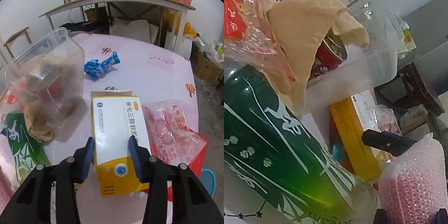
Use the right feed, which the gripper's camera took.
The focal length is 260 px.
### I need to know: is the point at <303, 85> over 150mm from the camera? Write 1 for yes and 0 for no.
1

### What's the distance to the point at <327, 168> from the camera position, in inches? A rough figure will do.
roughly 8in

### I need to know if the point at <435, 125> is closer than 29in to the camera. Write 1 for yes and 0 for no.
0

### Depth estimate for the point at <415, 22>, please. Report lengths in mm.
roughly 2230mm

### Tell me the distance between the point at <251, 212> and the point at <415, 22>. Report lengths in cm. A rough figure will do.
roughly 236cm

